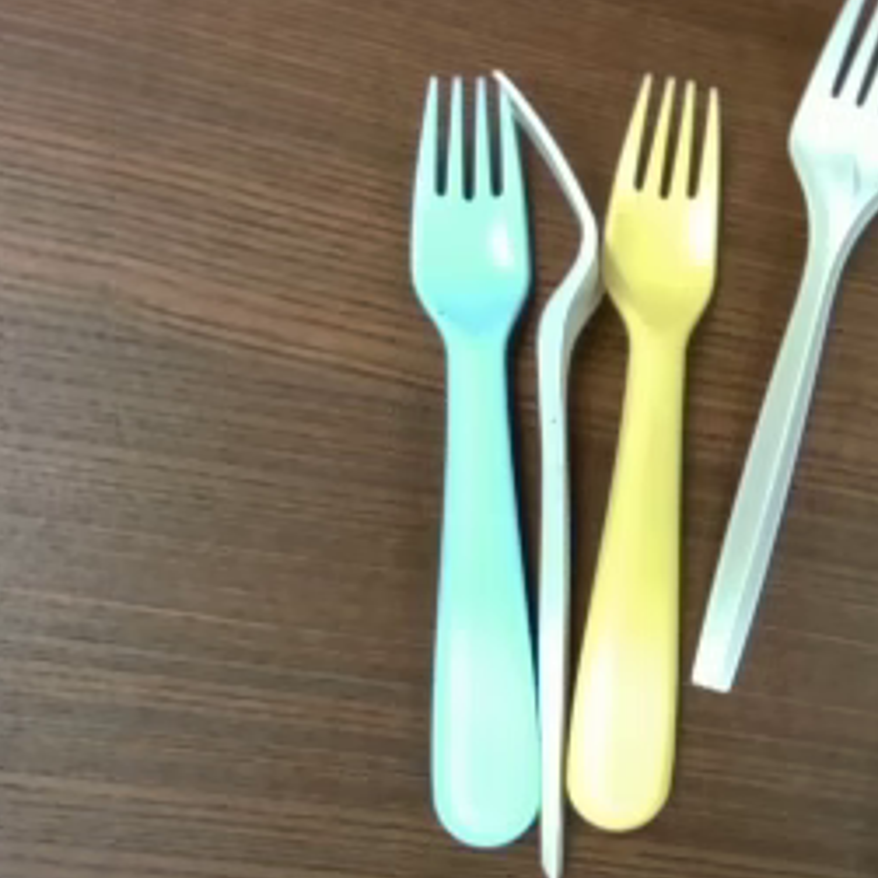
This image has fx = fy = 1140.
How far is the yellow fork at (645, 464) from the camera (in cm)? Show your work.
Physical size ≈ 16.6 cm
Edges: (618, 832), (674, 78)
Apparent size = √((674 - 618)² + (832 - 78)²) = 756 px
Depth = focal length · physical size / apparent size = 1140 · 16.6 / 756 = 25.0 cm
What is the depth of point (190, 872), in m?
0.223
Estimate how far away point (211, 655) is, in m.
0.228
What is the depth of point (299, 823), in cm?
22.7
